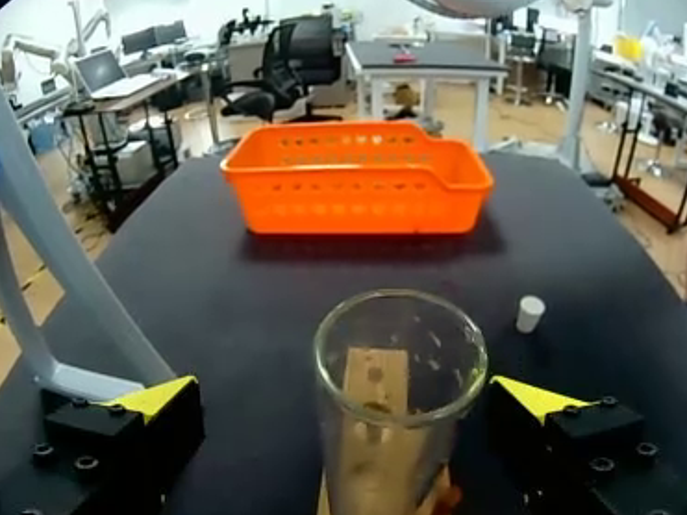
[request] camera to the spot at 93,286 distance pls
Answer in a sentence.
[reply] The spot at 93,286 sits 18.6 centimeters from the camera.
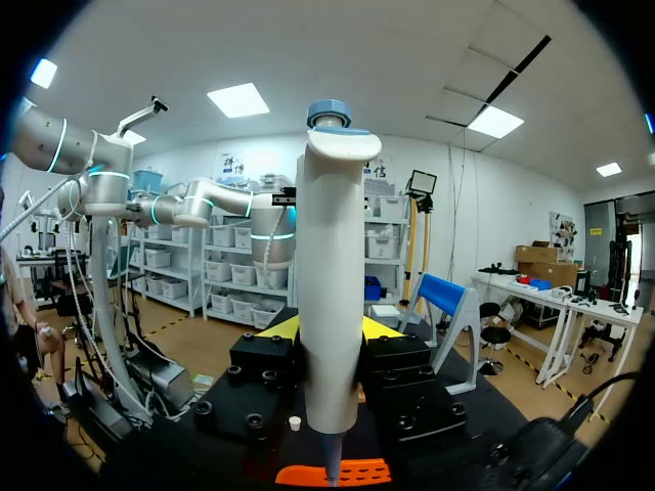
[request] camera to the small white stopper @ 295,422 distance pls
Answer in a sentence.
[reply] The small white stopper @ 295,422 sits 27.7 centimeters from the camera.
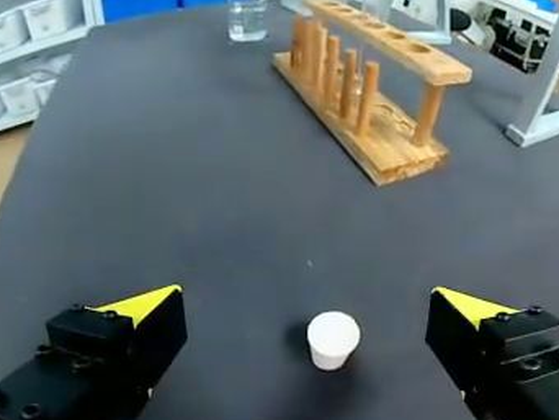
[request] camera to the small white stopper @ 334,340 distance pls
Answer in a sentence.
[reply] The small white stopper @ 334,340 sits 13.4 centimeters from the camera.
